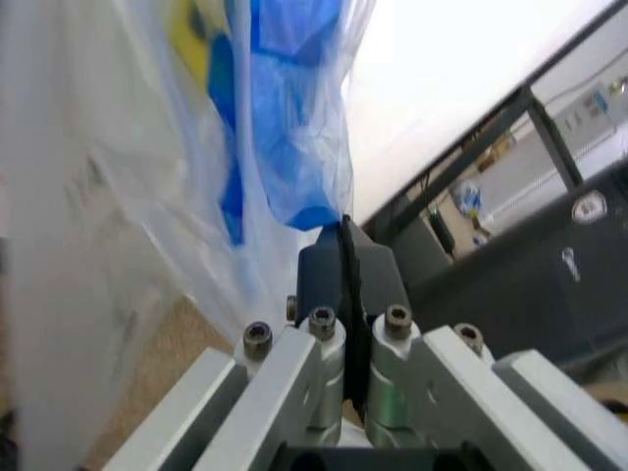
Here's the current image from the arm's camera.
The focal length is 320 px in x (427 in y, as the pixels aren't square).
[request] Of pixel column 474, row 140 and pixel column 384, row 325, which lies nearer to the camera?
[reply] Closer: pixel column 384, row 325
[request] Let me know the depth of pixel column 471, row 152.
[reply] It's 0.998 m away.
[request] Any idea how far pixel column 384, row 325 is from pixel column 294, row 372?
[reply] I get 0.031 m.
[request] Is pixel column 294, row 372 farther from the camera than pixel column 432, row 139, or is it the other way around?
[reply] Probably pixel column 432, row 139.
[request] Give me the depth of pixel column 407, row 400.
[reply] I'd estimate 0.085 m.
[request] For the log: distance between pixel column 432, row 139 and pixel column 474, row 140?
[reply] Around 0.595 m.
